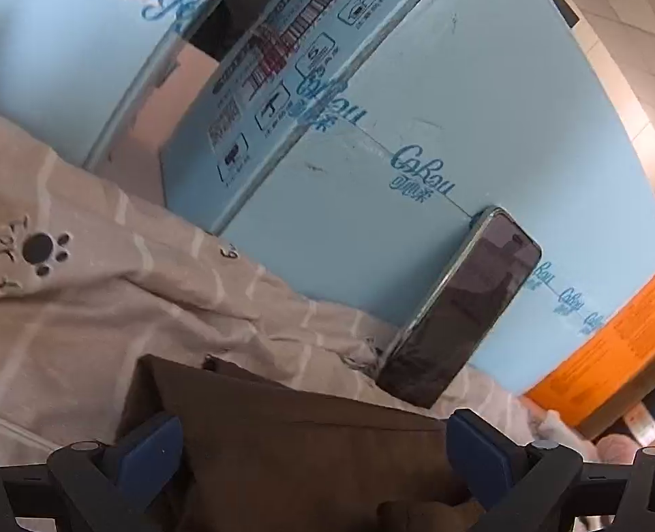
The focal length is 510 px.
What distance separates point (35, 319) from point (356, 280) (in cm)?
21.6

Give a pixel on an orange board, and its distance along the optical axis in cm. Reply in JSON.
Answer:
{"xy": [621, 338], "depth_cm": 63.2}

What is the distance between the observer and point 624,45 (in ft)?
11.65

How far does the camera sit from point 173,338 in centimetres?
23.3

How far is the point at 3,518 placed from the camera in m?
0.06

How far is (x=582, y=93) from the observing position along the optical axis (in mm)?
305

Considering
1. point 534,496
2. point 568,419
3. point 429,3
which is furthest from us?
point 568,419

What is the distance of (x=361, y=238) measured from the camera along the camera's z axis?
1.067ft

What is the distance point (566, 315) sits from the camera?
487 mm

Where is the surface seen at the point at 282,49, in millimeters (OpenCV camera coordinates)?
(-29, -142, 312)

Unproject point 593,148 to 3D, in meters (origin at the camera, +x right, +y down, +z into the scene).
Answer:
(0.202, -0.091, 0.343)

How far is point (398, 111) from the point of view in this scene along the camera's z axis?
0.897 ft

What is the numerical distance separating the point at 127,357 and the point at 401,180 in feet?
0.62

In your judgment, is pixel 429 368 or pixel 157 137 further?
pixel 157 137

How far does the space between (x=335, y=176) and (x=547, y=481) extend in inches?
9.00

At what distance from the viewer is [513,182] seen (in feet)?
1.11

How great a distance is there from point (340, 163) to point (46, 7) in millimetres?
184
